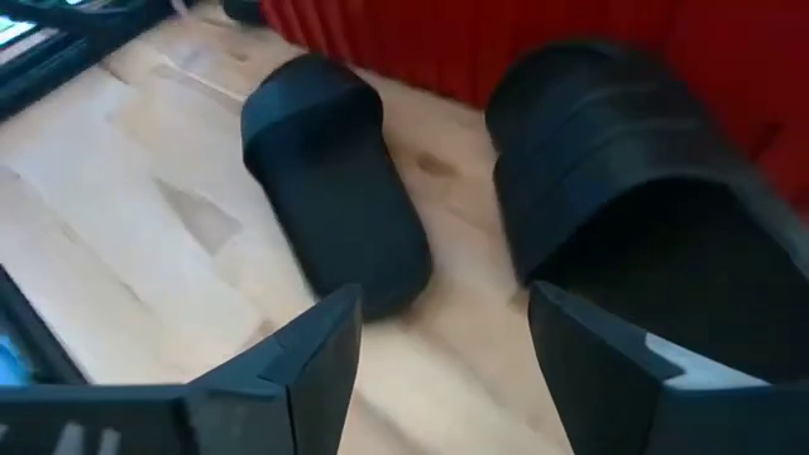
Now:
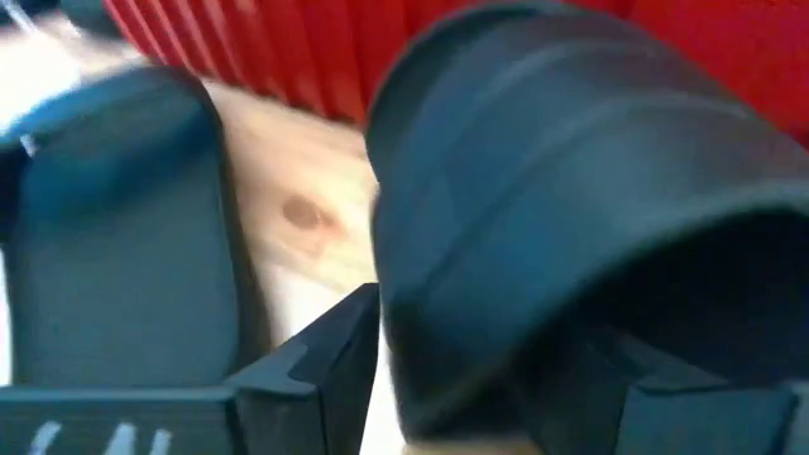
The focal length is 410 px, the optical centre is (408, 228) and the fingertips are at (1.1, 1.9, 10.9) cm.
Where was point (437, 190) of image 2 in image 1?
[537, 161]
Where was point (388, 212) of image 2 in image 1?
[508, 170]
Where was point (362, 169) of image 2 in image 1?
[468, 136]
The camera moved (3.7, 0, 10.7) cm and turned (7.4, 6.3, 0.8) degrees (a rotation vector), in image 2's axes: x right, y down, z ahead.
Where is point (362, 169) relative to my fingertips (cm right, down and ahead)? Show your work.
In image 1: (468, 136)
Lens distortion: small
Without the rotation = (468, 136) rotated by (-7.4, -6.3, -0.8) degrees = (421, 191)
Disparity in x = 421 - 362 = 59 px
Pixels from centre = 421 - 408 = 13 px
Depth = (focal length × move right - pixels from centre × move ahead) / disparity = (410 × 3.7 - 13 × 10.7) / 59 = (1517 - 139.1) / 59 = 1377.9 / 59 = 23.4 cm
Right of the camera = (x - centre x) × depth / focal length = (362 - 408) × 23.4 / 410 = -2.6 cm
Down from the camera = (y - centre y) × depth / focal length = (169 - 228) × 23.4 / 410 = -3.4 cm
Offset = (right, down, depth) - fingertips = (-2.6, -3.4, 23.4) - (1.1, 1.9, 10.9) = (-3.7, -5.3, 12.5) cm
Between the fingers? no
